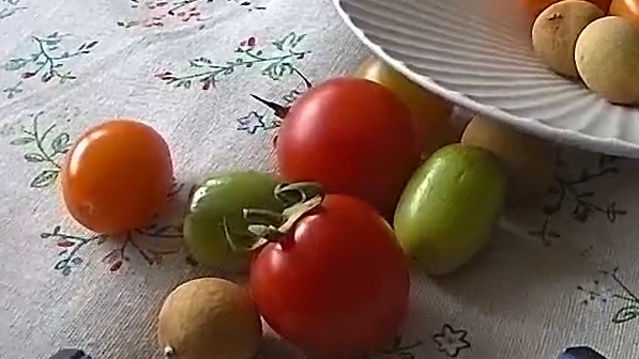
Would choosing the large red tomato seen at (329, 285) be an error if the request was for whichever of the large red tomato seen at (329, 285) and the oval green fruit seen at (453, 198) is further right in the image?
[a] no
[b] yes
b
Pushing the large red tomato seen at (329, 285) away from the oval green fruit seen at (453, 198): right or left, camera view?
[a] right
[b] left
b
